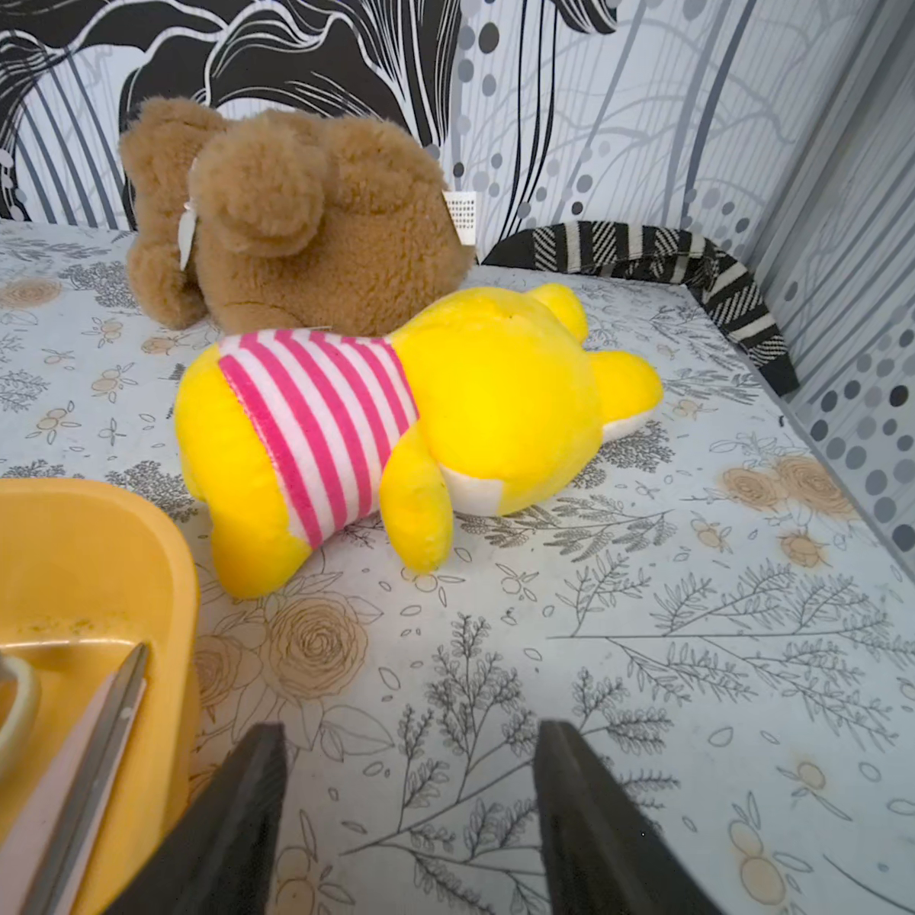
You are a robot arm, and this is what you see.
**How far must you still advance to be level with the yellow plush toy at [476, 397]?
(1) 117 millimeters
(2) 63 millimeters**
(1)

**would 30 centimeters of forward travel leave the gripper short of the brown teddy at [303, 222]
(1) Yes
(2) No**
(2)

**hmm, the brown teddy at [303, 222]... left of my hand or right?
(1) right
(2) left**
(2)

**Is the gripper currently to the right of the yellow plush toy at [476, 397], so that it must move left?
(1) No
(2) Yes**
(1)

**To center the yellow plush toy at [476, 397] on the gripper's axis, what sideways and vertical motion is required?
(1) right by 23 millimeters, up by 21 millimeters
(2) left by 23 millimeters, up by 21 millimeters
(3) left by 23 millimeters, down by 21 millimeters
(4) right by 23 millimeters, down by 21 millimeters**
(1)

